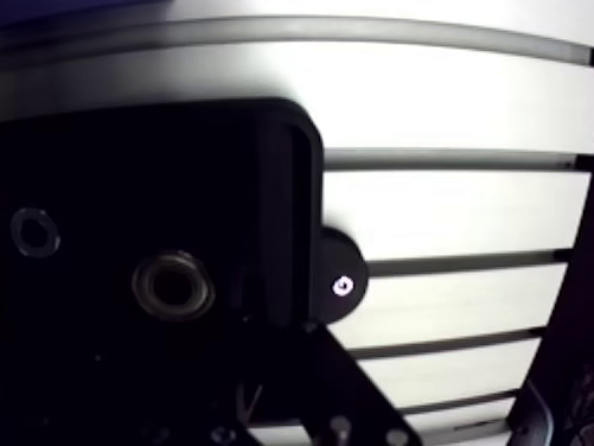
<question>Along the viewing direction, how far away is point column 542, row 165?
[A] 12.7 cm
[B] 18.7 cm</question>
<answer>[B] 18.7 cm</answer>
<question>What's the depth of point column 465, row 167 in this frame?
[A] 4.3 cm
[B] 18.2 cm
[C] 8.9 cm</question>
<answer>[B] 18.2 cm</answer>
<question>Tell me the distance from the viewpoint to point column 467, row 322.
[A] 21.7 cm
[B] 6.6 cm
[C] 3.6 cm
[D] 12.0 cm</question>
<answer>[A] 21.7 cm</answer>
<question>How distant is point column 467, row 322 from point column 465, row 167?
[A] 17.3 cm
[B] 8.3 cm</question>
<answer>[B] 8.3 cm</answer>
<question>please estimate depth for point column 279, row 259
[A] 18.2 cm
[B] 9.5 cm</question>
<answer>[A] 18.2 cm</answer>
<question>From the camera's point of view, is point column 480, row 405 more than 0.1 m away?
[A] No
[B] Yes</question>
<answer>[B] Yes</answer>
